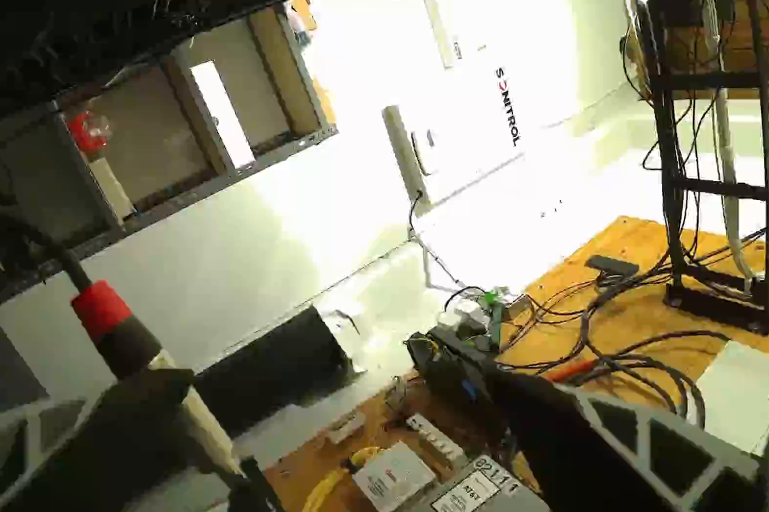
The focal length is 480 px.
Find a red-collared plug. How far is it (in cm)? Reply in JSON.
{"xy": [124, 340], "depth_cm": 13.4}
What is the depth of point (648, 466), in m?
0.068
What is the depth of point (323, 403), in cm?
173.4
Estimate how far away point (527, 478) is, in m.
1.144
